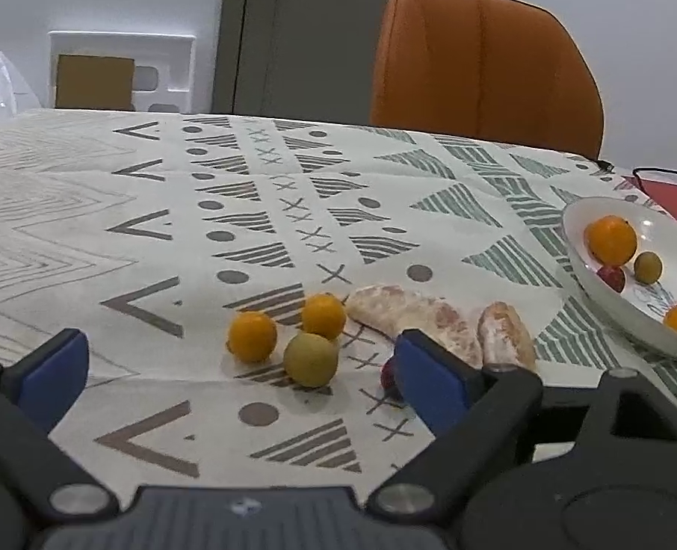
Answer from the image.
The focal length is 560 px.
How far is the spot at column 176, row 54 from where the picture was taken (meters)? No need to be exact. 1.56 m
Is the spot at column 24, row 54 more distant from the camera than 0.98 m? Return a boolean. true
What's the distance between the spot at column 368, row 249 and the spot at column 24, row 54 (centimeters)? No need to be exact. 159 cm
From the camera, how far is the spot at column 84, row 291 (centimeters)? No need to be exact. 28 cm
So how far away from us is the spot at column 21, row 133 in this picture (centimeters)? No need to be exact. 43 cm
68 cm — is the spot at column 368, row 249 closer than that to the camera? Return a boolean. true
